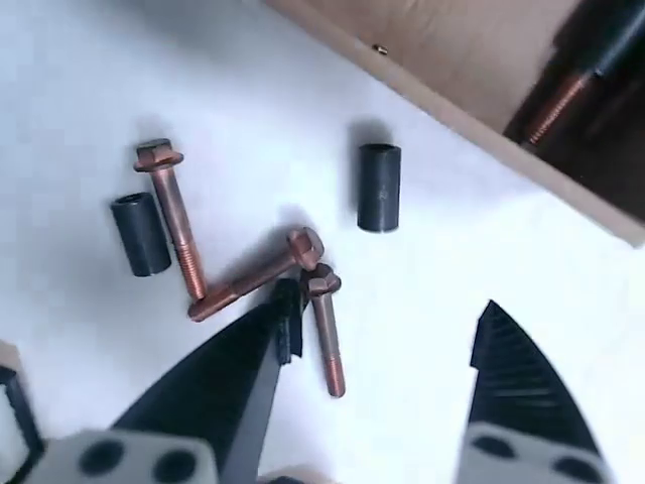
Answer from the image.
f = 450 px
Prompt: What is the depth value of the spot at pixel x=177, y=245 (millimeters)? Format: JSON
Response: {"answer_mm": 197}

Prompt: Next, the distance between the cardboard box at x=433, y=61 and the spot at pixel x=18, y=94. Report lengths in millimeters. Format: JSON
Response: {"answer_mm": 167}

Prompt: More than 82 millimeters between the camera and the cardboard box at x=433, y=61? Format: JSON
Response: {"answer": true}

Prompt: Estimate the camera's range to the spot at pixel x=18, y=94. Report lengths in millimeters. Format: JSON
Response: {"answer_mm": 184}

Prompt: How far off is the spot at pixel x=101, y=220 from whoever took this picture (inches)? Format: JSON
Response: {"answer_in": 8.0}

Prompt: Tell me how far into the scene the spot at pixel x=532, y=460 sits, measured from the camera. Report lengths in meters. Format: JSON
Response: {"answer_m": 0.075}

